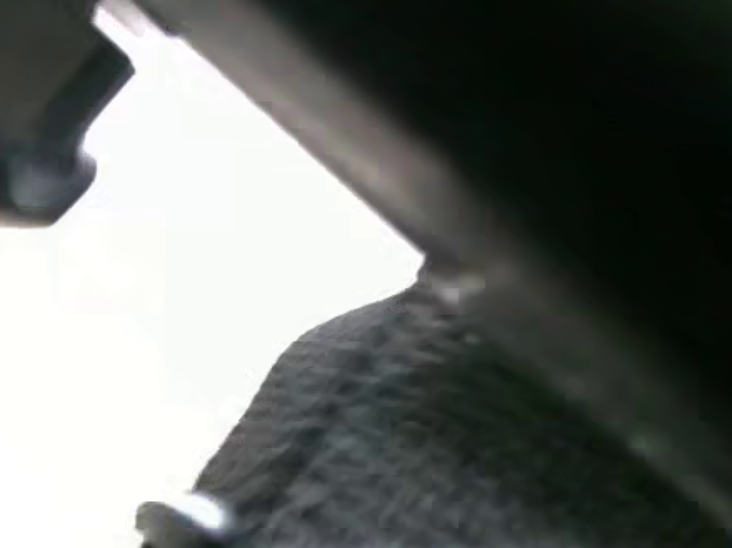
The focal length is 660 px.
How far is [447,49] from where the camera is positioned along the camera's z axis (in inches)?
2.03

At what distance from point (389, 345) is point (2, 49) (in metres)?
0.078

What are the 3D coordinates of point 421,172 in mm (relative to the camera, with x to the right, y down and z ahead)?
(5, -9, 56)

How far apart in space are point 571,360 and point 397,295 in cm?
2.3

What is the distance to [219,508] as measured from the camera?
0.063 meters

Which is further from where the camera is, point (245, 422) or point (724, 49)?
point (245, 422)

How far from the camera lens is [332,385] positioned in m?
0.069

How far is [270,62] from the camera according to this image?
0.188 feet

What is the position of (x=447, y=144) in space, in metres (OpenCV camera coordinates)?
(0.007, -0.011, 0.057)

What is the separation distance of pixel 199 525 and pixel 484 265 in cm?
3.6

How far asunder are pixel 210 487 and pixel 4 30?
0.077 metres

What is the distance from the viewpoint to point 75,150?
0.089m

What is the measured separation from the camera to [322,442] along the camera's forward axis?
65mm

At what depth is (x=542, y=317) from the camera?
2.39 inches

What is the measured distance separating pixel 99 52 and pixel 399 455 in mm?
62

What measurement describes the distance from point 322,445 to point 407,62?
1.44 inches

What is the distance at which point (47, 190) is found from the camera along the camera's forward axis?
0.286 ft

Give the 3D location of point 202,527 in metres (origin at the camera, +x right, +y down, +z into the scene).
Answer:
(-0.015, 0.024, 0.061)

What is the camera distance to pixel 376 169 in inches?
2.28

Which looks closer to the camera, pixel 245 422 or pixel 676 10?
pixel 676 10
